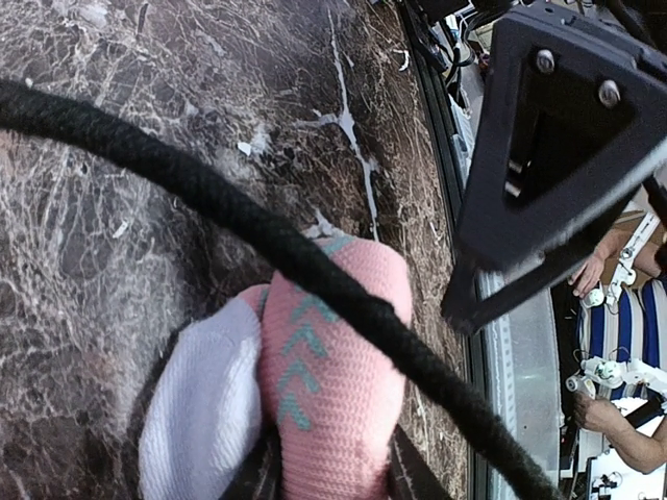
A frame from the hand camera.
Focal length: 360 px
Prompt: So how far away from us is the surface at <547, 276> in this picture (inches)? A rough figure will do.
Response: 5

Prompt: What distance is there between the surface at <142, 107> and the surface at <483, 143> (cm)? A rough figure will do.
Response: 10

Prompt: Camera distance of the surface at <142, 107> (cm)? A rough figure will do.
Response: 10

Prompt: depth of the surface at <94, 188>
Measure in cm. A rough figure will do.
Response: 8

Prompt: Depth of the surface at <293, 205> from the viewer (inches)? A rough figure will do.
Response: 5

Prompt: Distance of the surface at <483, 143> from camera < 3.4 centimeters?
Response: no

